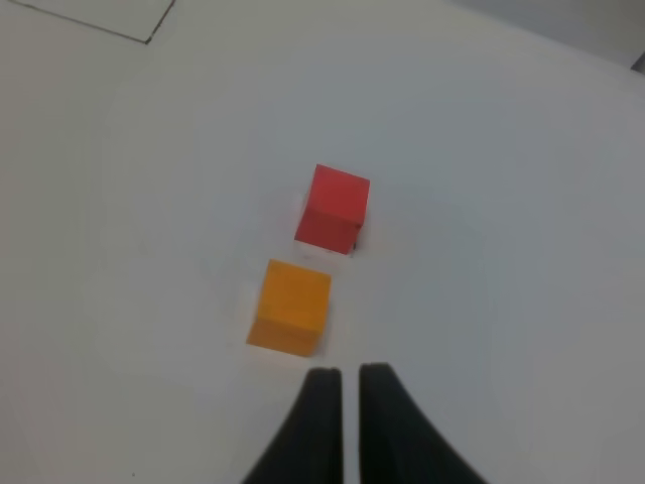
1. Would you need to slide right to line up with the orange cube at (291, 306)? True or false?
False.
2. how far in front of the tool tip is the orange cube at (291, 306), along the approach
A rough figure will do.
21 centimetres.
